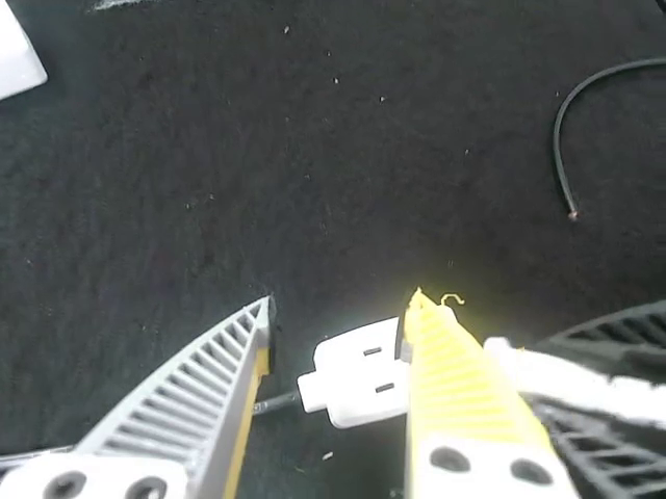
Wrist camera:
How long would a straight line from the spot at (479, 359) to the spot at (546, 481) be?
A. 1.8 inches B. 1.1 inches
B
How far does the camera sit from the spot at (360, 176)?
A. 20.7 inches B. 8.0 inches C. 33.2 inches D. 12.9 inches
B
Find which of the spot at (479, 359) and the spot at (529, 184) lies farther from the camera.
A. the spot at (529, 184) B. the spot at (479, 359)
A
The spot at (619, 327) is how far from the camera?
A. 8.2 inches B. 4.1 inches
B
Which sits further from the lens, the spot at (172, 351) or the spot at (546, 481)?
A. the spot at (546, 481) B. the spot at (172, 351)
B
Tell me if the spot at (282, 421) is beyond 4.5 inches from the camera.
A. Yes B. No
A
